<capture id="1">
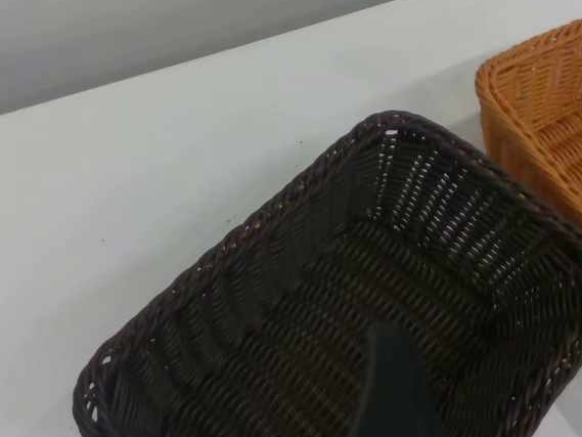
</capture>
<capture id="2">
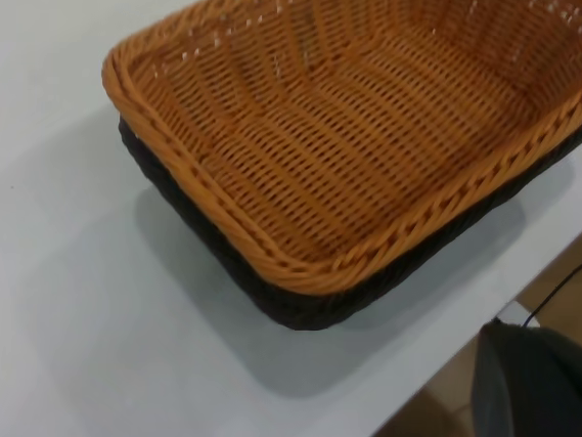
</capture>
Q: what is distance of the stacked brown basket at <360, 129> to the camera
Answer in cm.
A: 49.5
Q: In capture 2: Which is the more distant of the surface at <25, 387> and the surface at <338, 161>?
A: surface at <338, 161>
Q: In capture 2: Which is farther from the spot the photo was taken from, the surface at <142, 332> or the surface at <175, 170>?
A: surface at <142, 332>
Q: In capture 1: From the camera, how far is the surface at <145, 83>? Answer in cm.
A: 62.2
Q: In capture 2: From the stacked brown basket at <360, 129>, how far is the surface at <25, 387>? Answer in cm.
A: 30.4
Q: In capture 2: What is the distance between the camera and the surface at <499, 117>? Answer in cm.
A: 50.3
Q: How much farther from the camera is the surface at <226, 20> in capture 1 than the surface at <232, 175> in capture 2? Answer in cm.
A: 27.7
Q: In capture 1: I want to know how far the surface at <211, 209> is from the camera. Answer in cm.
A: 54.1
